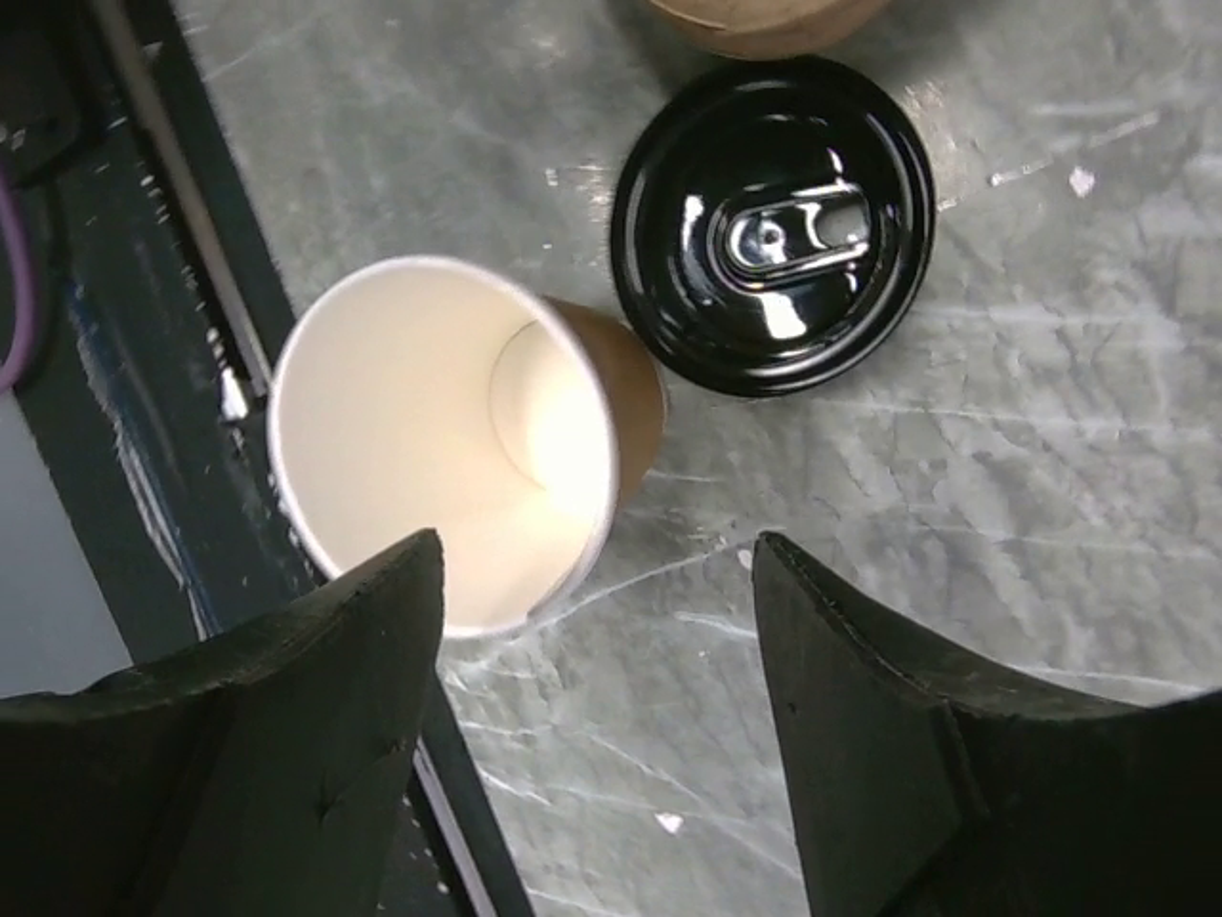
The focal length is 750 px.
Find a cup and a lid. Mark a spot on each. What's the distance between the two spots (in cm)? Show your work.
Cup: pixel (455, 402), depth ≈ 23.5 cm
Lid: pixel (774, 214), depth ≈ 21.7 cm
Gap across the image ≈ 11.0 cm
Depth gap = 23.5 − 21.7 = 1.8 cm
Distance = √(gap across the image² + depth gap²) = √(11.0² + 1.8²) = 11.1 cm
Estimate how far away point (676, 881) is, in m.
0.279
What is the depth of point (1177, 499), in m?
0.205
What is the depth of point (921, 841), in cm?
6.6
